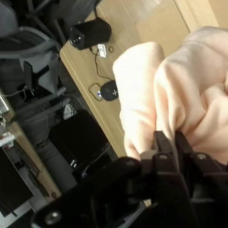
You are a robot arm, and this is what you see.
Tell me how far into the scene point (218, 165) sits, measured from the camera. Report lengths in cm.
12 centimetres
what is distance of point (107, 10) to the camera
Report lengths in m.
1.08 metres
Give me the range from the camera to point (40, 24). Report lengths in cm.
257 centimetres
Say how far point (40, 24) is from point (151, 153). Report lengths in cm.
274 centimetres
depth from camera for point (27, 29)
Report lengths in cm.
210 centimetres
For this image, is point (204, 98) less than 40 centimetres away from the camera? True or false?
True
